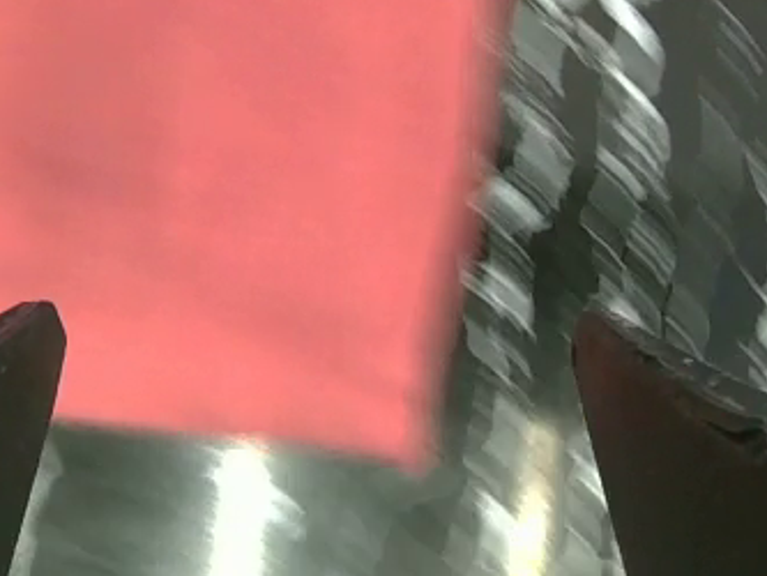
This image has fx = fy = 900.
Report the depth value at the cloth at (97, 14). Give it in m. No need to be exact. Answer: 0.34 m, roughly.
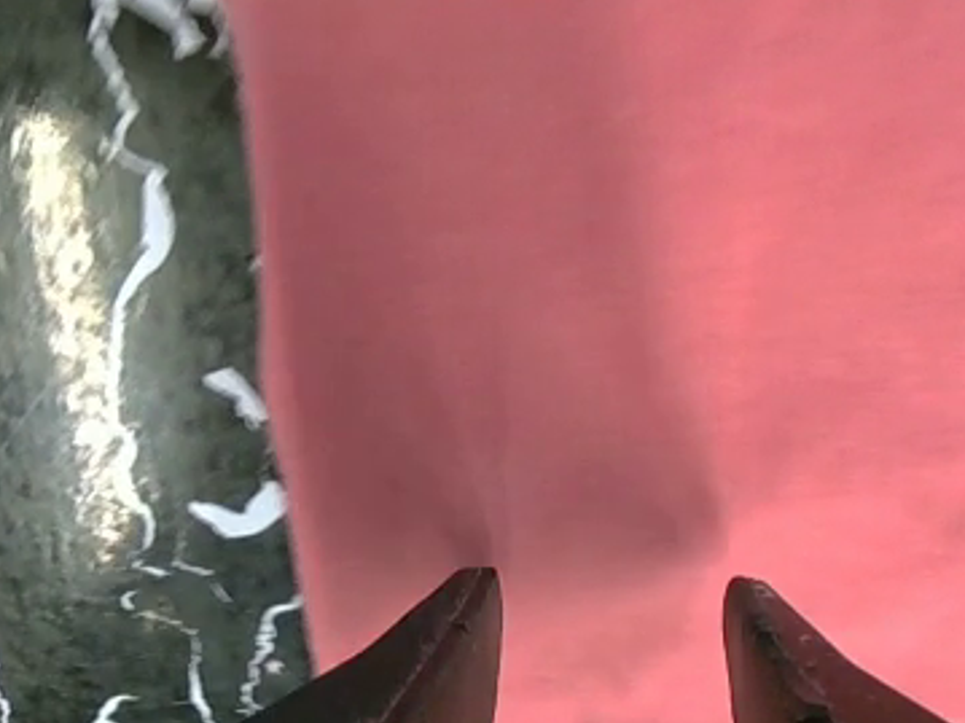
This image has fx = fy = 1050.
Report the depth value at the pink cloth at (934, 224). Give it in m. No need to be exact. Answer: 0.15 m, roughly.
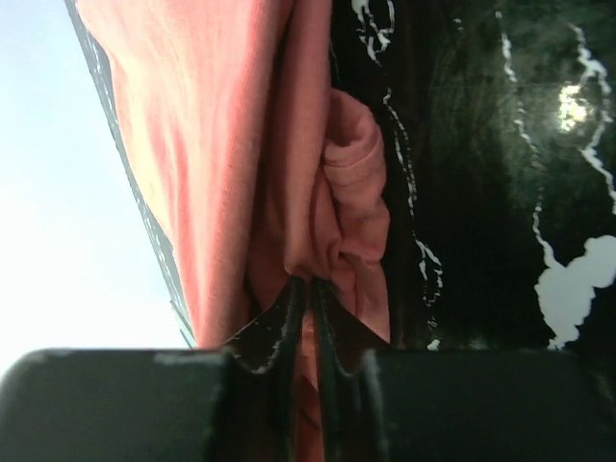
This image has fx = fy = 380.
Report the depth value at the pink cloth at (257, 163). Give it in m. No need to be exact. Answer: 0.11 m, roughly.
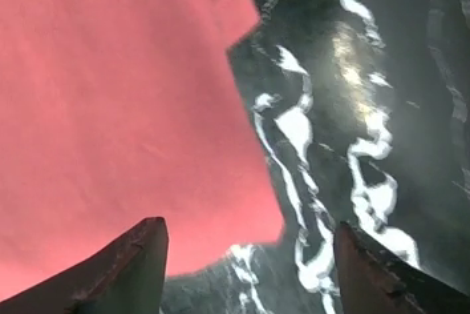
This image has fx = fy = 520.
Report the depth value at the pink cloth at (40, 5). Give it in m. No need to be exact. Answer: 0.16 m, roughly.
